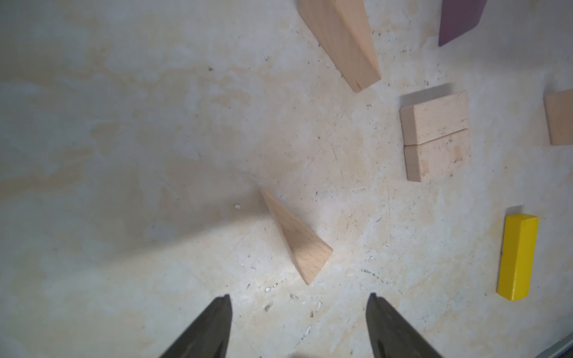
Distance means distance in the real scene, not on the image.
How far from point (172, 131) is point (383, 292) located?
205 millimetres

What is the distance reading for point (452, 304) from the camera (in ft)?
0.71

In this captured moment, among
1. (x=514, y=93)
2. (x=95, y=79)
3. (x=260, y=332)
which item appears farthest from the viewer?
(x=514, y=93)

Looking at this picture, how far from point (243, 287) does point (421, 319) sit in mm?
186

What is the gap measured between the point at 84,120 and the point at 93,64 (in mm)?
27

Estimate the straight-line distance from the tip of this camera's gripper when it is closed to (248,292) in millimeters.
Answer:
62

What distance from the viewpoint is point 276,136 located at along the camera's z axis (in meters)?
0.14

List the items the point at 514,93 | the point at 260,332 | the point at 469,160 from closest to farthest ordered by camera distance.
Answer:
1. the point at 260,332
2. the point at 469,160
3. the point at 514,93

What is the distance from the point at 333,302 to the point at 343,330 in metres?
0.03

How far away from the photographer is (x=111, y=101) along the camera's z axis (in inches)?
4.22

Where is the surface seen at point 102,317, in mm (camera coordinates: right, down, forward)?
(-113, 73, 119)

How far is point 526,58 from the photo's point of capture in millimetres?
201

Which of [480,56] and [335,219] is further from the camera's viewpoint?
[480,56]

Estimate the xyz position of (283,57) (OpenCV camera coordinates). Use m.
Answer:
(-0.005, -0.080, 0.131)

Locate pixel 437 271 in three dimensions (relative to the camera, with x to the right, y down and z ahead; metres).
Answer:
(0.146, 0.079, 0.201)

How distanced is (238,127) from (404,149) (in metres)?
0.14

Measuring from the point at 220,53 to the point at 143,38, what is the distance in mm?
39

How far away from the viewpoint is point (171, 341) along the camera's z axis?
133mm

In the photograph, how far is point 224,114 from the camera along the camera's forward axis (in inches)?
4.90

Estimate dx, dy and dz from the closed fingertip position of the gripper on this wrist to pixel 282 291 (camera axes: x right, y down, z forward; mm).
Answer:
(-7, 24, 57)

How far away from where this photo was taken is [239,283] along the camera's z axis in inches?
5.57

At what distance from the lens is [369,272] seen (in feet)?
0.57

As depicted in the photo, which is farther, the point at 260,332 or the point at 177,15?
the point at 260,332

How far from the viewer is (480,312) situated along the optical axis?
0.766 feet

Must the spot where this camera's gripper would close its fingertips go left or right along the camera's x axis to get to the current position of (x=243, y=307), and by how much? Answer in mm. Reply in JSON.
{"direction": "left", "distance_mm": 35}

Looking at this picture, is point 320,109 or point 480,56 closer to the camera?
point 320,109

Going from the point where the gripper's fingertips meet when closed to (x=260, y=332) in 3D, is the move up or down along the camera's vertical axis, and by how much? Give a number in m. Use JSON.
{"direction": "down", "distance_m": 0.053}
